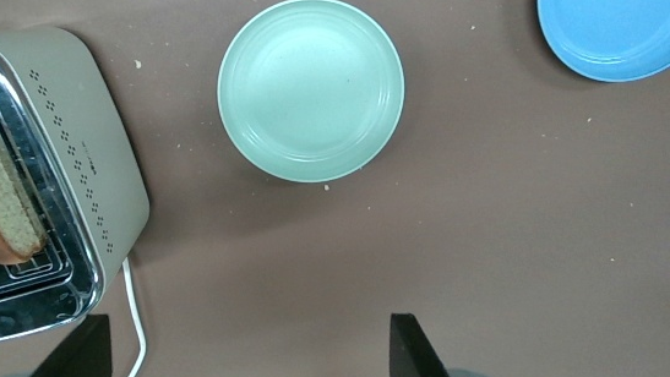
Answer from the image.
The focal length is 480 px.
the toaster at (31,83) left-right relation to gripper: left
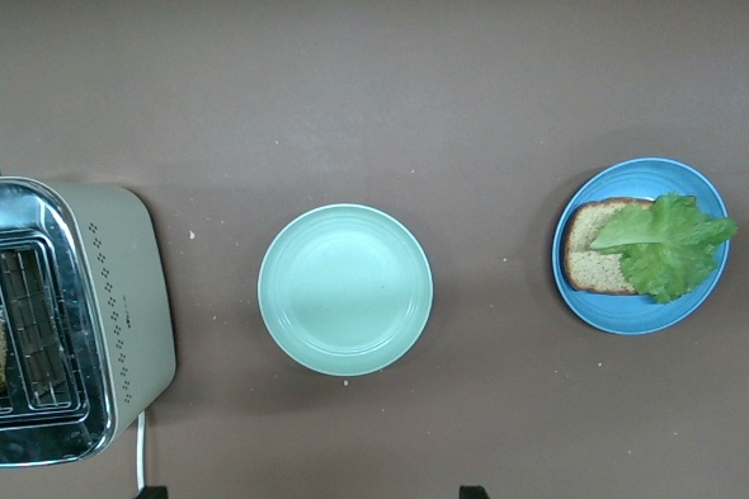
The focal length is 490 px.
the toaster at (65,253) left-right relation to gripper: left
